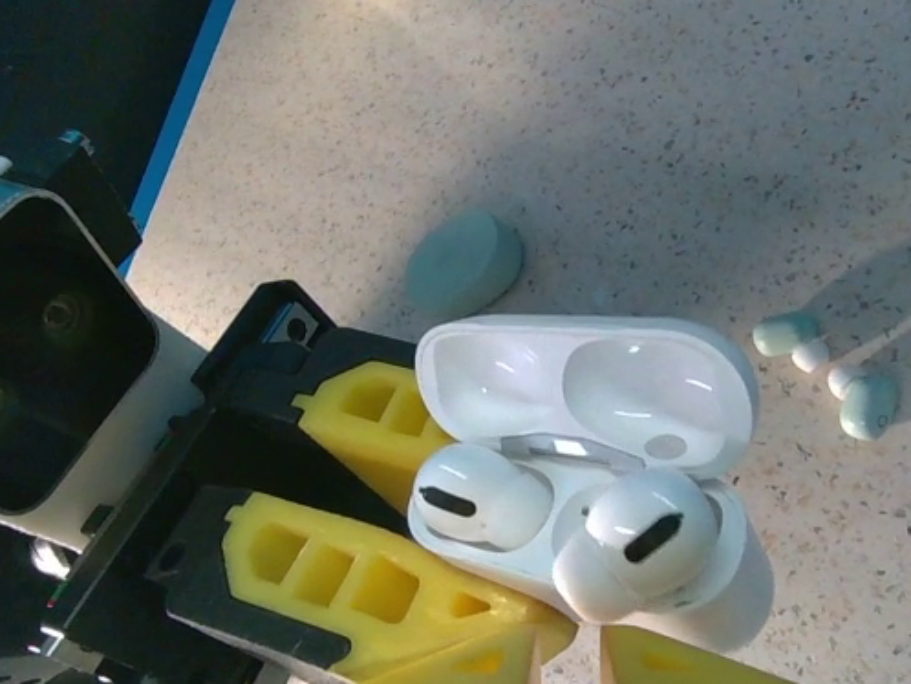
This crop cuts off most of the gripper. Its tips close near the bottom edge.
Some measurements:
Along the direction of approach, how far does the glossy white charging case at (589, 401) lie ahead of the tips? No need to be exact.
The forward distance from the fingertips along the gripper's axis to the glossy white charging case at (589, 401) is 1 in.
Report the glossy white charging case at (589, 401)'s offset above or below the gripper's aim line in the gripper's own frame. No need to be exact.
In the gripper's own frame, the vertical correction needed to align with the glossy white charging case at (589, 401) is 1 in up.
